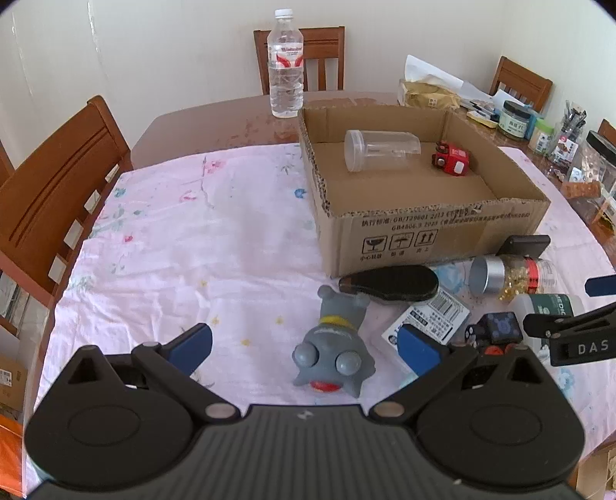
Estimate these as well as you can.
point x=388, y=157 z distance from camera	33 centimeters
shallower of point x=235, y=49 and point x=131, y=168	Point x=131, y=168
farther from viewpoint point x=357, y=162 vs point x=260, y=150	Point x=260, y=150
Distance (point x=388, y=157, point x=260, y=150)	19 centimeters
camera proximity point x=322, y=362 vs point x=342, y=132	Point x=322, y=362
